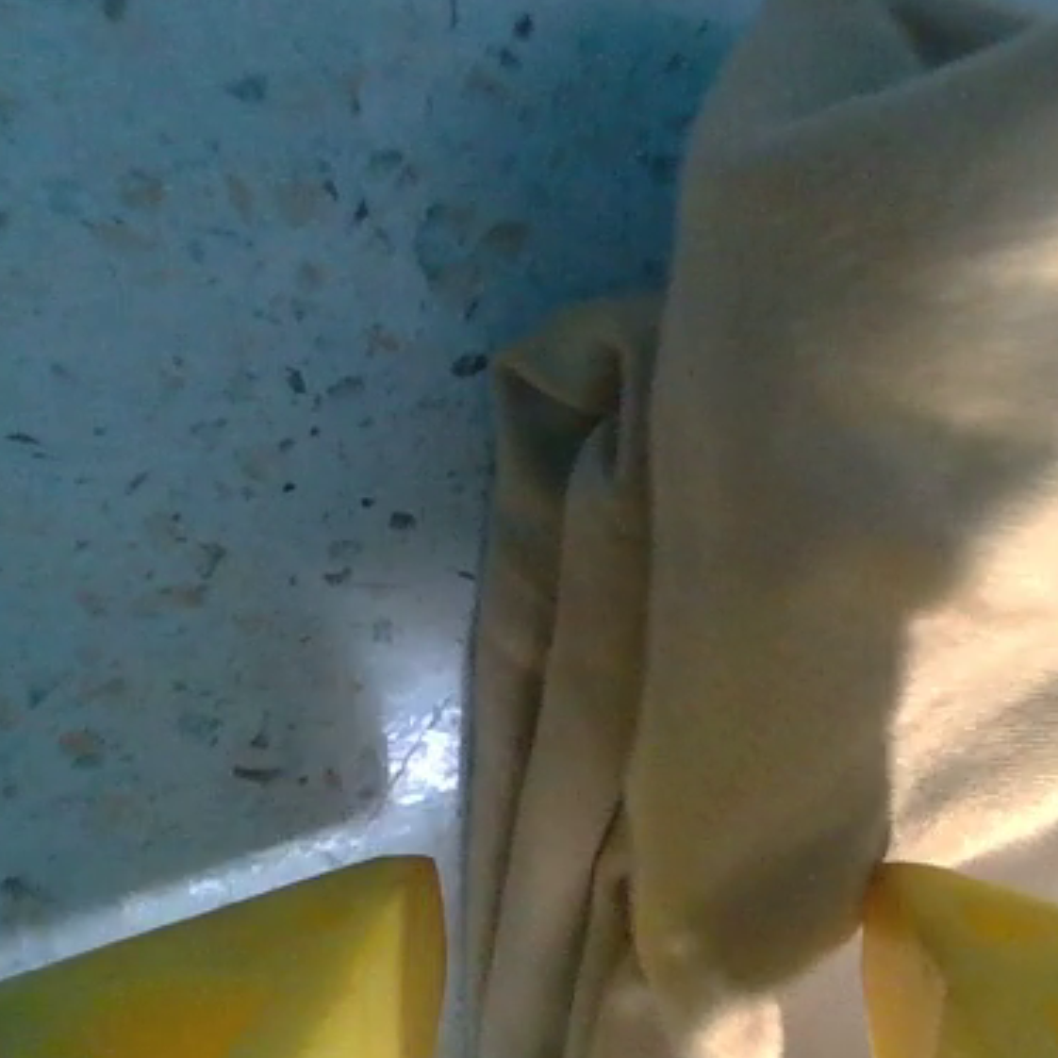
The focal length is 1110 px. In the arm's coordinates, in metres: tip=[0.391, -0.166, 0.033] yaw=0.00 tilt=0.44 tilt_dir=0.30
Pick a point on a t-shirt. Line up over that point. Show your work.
T-shirt: at (1005, 405)
Spot straight below the gripper: (651, 920)
Error right in the picture ≈ 0.020 m
Error up in the picture ≈ 0.045 m
Picture right, in the arm's axes = (cos(yaw), sin(yaw)) = (cos(0.00), sin(0.00)) = (1.000, 0.000)
Picture up, in the arm's axes = (-sin(yaw), cos(yaw)) = (0.000, 1.000)
Move = error right * picture right + error up * picture up = 0.020 * (1.000, 0.000) + 0.045 * (0.000, 1.000) = (0.020, 0.045) m
Goal = tip + move = (0.391, -0.166) + (0.020, 0.045) = (0.411, -0.121) m
Length of the move = sqrt(0.020^2 + 0.045^2) = 0.049 m
Already lined up (within 0.02 m)? 0.049 >= 0.02, so no
